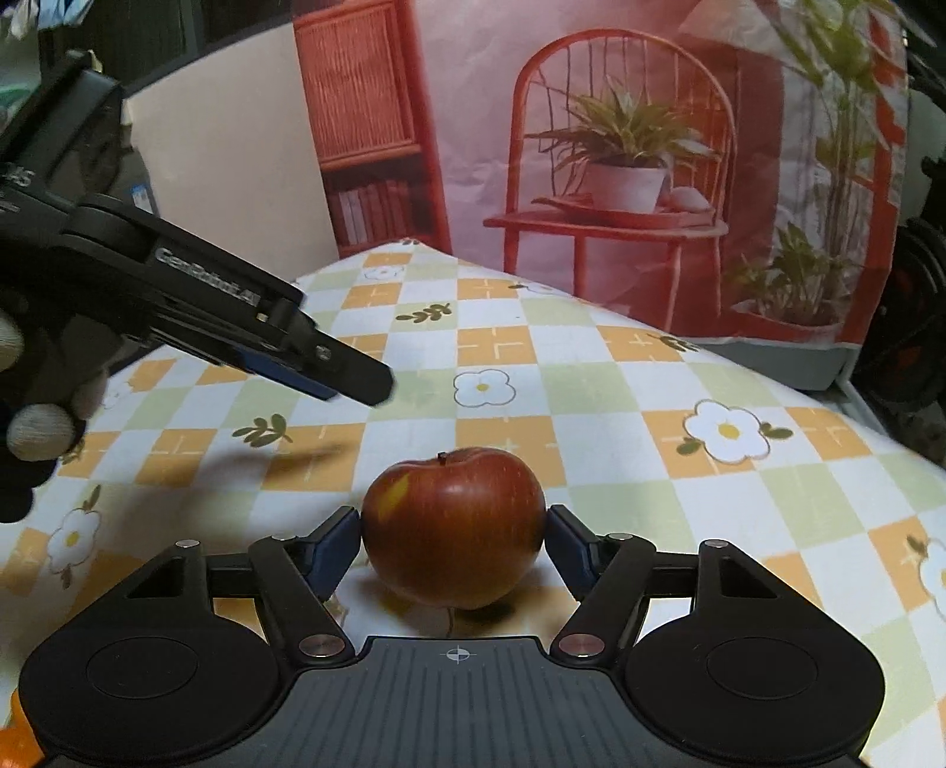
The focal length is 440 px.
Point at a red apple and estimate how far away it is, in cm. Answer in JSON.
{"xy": [453, 525], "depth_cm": 11.9}
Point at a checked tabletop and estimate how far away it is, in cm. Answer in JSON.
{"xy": [591, 378], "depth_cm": 28.3}
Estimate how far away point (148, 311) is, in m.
0.116
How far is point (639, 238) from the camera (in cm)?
74.1
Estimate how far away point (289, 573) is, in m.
0.078
